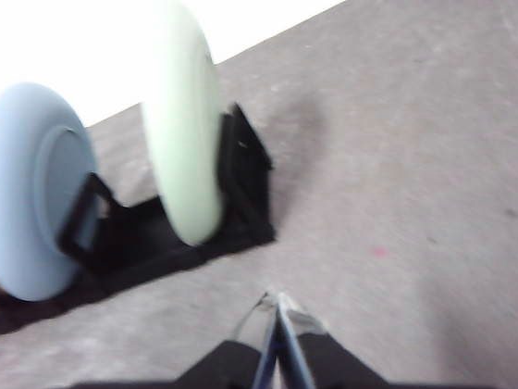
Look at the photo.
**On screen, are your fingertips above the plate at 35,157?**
no

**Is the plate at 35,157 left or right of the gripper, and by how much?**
19.0 cm left

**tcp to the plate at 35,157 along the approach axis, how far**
21.0 cm

